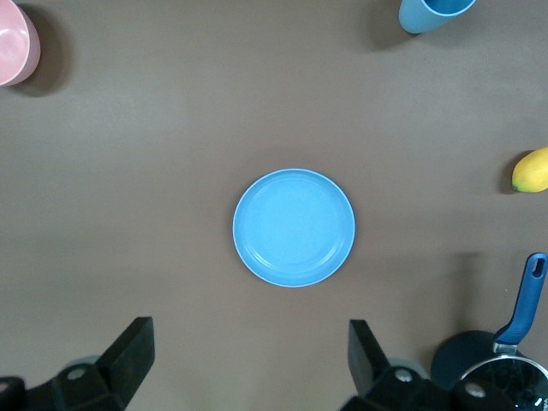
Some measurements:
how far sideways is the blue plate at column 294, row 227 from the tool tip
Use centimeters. Right: 4.5cm.
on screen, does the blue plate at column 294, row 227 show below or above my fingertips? Above.
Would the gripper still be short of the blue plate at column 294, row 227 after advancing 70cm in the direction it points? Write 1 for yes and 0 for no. 0
